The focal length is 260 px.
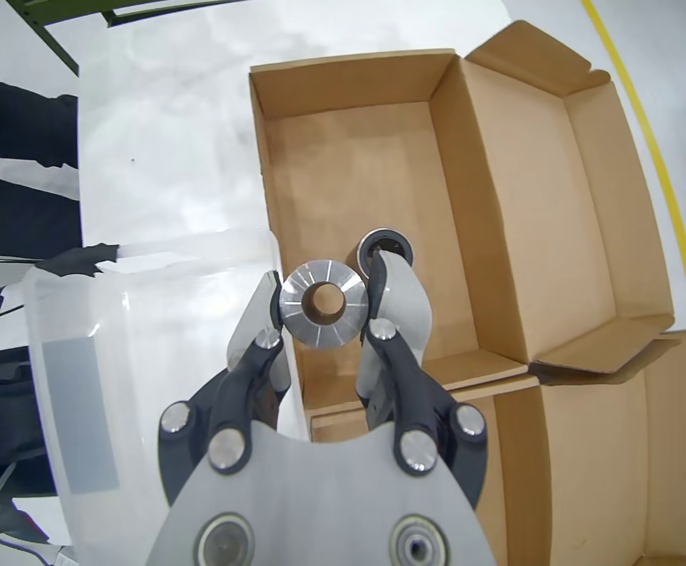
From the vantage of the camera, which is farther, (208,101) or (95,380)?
(208,101)

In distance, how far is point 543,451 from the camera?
222 millimetres

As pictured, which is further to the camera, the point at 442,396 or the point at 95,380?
the point at 95,380

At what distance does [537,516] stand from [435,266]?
27.6 centimetres

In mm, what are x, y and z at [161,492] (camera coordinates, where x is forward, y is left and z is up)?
(258, 187, -238)

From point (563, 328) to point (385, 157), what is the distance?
0.878 ft

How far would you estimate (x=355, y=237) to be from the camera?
11.30 inches

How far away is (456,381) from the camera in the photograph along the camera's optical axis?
21.8 cm

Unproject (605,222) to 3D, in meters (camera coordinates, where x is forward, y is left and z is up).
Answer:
(0.300, -0.350, 0.065)

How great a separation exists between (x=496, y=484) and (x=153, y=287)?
0.446 meters

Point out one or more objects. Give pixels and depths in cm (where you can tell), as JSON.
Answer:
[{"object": "dark cylindrical bushing", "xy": [386, 238], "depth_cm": 22.1}, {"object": "silver metal sleeve", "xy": [321, 306]}]

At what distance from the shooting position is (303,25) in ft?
1.011

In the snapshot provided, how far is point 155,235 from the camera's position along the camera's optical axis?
0.280m

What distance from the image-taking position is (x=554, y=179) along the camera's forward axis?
275 mm

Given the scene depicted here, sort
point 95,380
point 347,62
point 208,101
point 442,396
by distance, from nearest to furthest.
point 442,396 → point 347,62 → point 95,380 → point 208,101

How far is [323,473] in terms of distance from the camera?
5.4cm

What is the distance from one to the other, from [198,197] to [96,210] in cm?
11.8

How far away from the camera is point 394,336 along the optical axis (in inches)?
3.20
